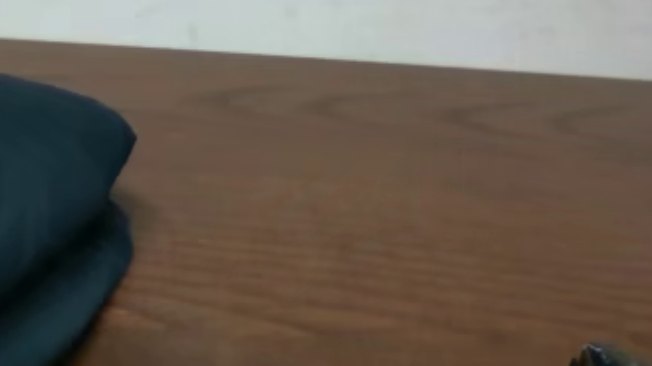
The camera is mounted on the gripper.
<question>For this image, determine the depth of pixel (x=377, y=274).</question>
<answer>About 36.9 centimeters.</answer>
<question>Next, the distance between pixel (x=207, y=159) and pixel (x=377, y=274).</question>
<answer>approx 15.1 centimeters</answer>
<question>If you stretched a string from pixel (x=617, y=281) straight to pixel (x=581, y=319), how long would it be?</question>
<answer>Somewhere around 4.6 centimeters.</answer>
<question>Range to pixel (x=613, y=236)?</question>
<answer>Somewhere near 42.7 centimeters.</answer>
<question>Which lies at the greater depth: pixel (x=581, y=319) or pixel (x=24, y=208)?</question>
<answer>Pixel (x=581, y=319) is deeper.</answer>
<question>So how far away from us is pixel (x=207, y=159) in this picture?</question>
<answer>Around 44.6 centimeters.</answer>
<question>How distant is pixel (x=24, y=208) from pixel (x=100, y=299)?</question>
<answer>Around 8.2 centimeters, point to point.</answer>
